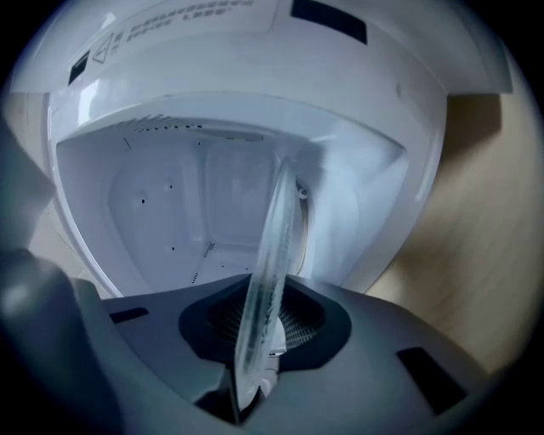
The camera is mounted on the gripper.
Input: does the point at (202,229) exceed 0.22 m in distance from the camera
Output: yes
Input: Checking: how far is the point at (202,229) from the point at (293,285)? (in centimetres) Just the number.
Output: 28.1
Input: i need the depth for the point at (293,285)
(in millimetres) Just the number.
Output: 80
